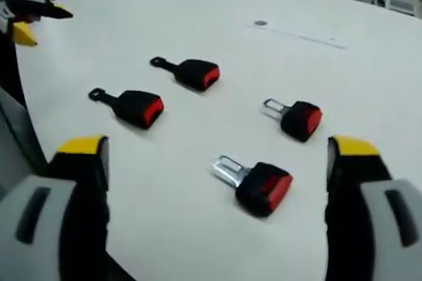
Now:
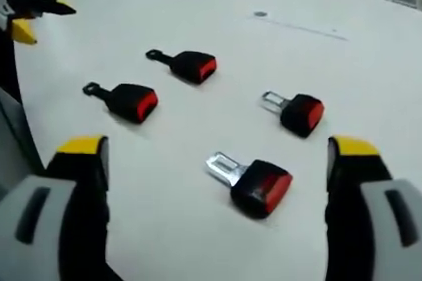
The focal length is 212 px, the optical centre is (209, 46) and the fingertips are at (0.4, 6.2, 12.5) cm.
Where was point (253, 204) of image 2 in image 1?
[257, 203]
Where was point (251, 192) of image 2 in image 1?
[255, 192]
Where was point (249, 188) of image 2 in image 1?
[252, 189]
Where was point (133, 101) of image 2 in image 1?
[140, 107]
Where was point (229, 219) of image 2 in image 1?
[232, 218]
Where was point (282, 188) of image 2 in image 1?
[283, 189]
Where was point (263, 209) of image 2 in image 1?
[266, 207]
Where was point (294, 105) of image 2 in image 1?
[294, 111]
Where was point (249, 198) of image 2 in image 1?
[253, 197]
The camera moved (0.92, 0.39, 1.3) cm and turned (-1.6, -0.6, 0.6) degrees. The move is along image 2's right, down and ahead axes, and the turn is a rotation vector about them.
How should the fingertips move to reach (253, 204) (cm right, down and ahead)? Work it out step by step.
Same point in image 1: (257, 203)
Lens distortion: too large to triangulate
Depth by eye ~ 14.4 cm
Right of the camera ~ 3.8 cm
Down from the camera ~ 13.8 cm
From the fingertips = (right, down, depth) - fingertips = (3.8, 13.8, 14.4) - (0.4, 6.2, 12.5) = (3.4, 7.6, 1.9) cm
If I closed now, would that point be between the fingertips? no
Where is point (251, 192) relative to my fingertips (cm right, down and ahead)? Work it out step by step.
Same point in image 1: (255, 192)
Lens distortion: too large to triangulate
Depth by eye ~ 15.1 cm
Right of the camera ~ 3.7 cm
Down from the camera ~ 12.8 cm
From the fingertips = (right, down, depth) - fingertips = (3.7, 12.8, 15.1) - (0.4, 6.2, 12.5) = (3.3, 6.6, 2.6) cm
If I closed now, would that point be between the fingertips? no
